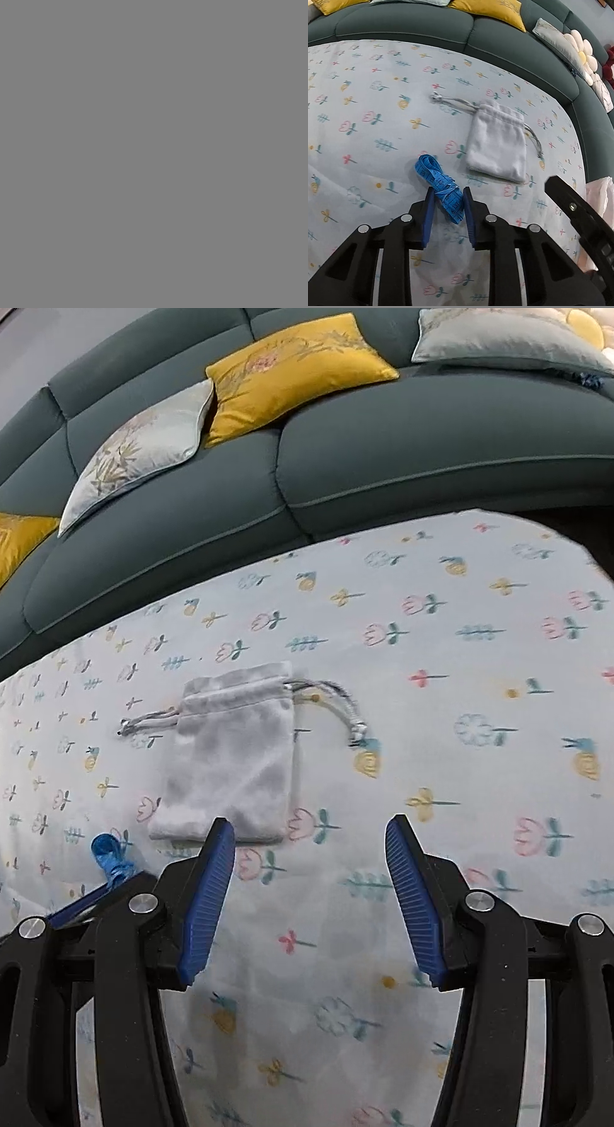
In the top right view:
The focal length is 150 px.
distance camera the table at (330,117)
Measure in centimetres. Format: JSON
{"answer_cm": 11.4}
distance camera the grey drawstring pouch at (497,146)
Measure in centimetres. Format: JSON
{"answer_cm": 16.4}
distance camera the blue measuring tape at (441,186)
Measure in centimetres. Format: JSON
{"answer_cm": 11.3}
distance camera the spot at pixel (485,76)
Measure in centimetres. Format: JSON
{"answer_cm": 21.1}
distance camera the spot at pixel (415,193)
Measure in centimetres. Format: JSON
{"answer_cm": 12.1}
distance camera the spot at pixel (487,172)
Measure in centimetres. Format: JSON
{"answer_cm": 14.4}
